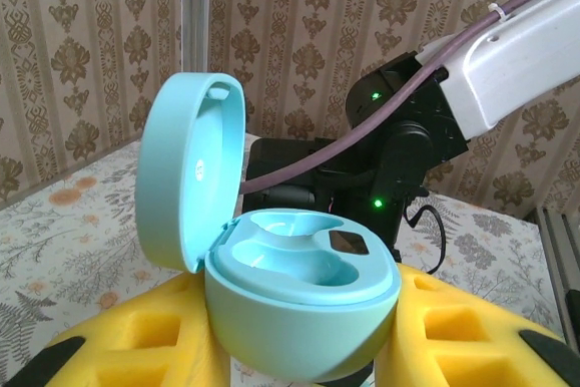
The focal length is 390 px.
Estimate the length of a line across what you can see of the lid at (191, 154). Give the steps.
True size ≈ 3.8 cm
Endpoints: (177, 269), (201, 73)
Apparent size = sqrt((201 - 177)^2 + (269 - 73)^2) = 197 px
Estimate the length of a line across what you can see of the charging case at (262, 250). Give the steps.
True size ≈ 5.7 cm
Endpoints: (147, 123), (365, 364)
Apparent size = sqrt((365 - 147)^2 + (364 - 123)^2) = 325 px
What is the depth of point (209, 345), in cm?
6.7
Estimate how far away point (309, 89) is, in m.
0.786
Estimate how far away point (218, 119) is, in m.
0.104
